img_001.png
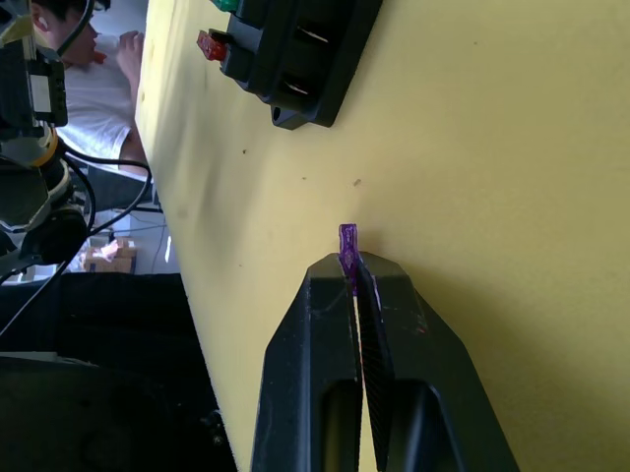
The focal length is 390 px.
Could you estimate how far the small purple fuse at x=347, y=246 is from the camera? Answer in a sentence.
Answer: In camera coordinates, the small purple fuse at x=347, y=246 has a depth of 0.100 m.
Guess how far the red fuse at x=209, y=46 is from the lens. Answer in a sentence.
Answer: From the viewpoint of this photo, the red fuse at x=209, y=46 is 0.119 m away.
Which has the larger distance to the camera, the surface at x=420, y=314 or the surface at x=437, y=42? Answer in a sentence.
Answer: Checking the surface at x=420, y=314 against the surface at x=437, y=42, the farther from the camera turns out to be the surface at x=437, y=42.
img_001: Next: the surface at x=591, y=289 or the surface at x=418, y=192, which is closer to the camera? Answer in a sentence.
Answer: The nearer to the camera, of the surface at x=591, y=289 and the surface at x=418, y=192, is the surface at x=591, y=289.
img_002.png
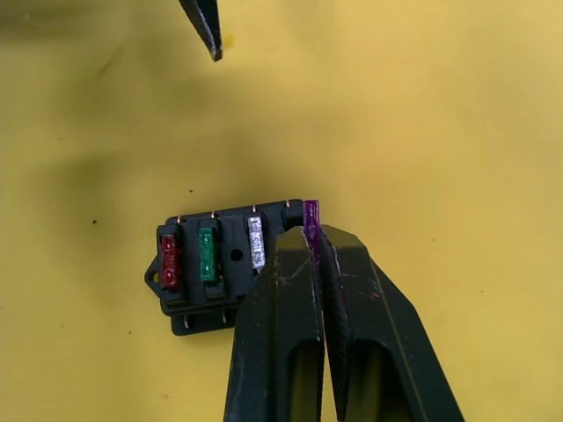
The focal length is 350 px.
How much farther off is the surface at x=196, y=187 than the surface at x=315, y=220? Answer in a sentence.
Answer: How much farther the surface at x=196, y=187 is than the surface at x=315, y=220 from the camera: 0.075 m.
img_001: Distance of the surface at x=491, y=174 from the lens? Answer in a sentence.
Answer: The surface at x=491, y=174 appears at a camera distance of 0.079 m.
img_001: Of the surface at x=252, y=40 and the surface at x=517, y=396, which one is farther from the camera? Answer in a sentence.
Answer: Of the surface at x=517, y=396 and the surface at x=252, y=40, the more distant from the viewpoint is the surface at x=252, y=40.
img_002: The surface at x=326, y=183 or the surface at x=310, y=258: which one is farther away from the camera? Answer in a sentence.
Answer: Between the surface at x=326, y=183 and the surface at x=310, y=258, the greater distance from the camera belongs to the surface at x=326, y=183.
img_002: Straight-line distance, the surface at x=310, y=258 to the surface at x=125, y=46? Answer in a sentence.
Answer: From the surface at x=310, y=258 to the surface at x=125, y=46 it is 0.191 m.
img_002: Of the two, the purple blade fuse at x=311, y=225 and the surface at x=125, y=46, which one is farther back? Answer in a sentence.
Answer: Depth comparison of the purple blade fuse at x=311, y=225 and the surface at x=125, y=46: the farther is the surface at x=125, y=46.
